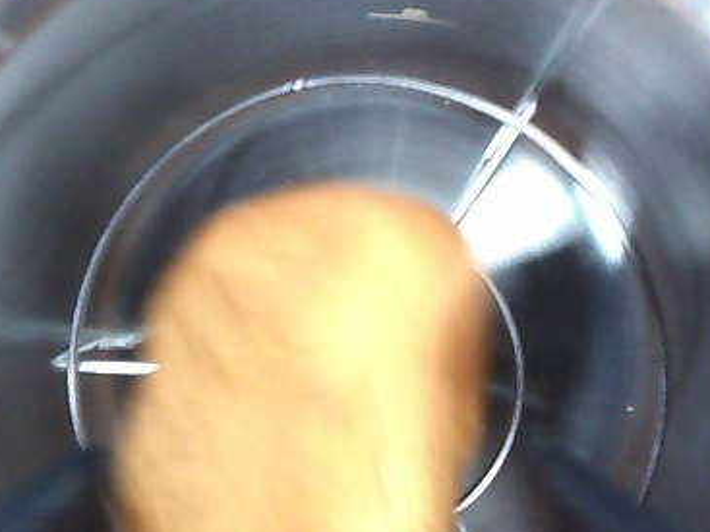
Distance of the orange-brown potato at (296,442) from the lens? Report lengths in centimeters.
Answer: 10.6 cm
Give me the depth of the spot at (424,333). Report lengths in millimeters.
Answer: 109 mm
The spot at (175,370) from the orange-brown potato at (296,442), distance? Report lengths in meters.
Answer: 0.019 m
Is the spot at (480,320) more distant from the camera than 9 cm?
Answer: yes
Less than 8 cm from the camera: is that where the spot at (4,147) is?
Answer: no
